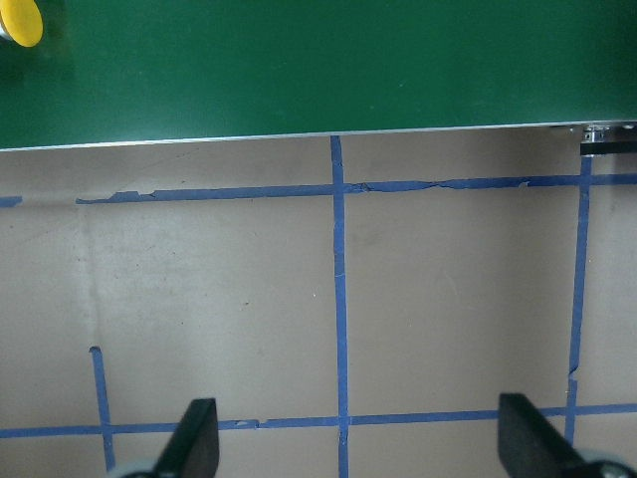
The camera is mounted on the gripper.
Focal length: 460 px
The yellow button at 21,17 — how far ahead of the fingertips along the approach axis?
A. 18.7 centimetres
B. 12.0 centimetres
A
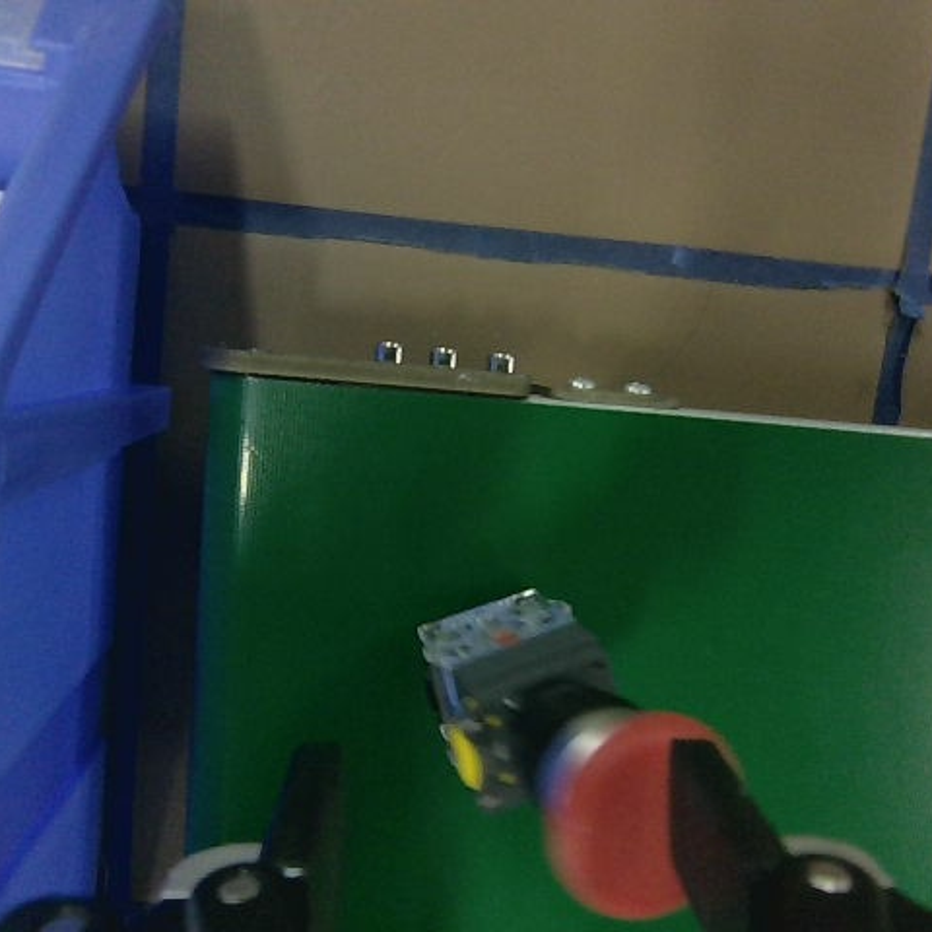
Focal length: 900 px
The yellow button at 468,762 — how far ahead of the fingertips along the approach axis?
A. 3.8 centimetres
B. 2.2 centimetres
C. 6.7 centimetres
A
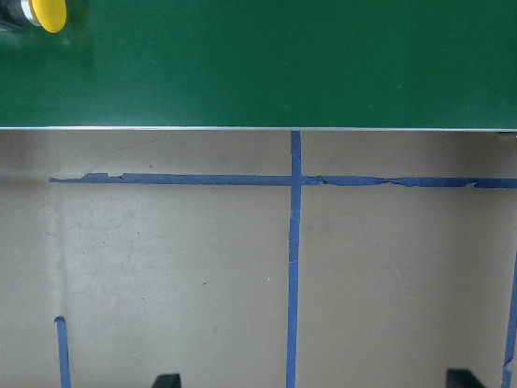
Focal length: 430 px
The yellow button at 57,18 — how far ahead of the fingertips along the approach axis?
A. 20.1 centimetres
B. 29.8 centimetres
A
